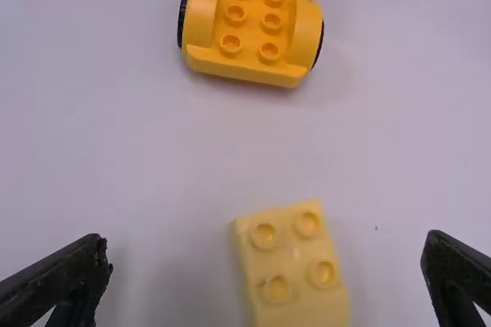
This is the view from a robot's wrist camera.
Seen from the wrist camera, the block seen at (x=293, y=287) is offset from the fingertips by 1 cm right.
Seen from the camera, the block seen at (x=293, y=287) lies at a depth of 10 cm.
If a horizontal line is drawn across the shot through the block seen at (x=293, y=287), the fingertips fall above it.
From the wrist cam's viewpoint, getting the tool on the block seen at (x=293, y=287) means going down.
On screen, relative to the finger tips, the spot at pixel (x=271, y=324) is lower.
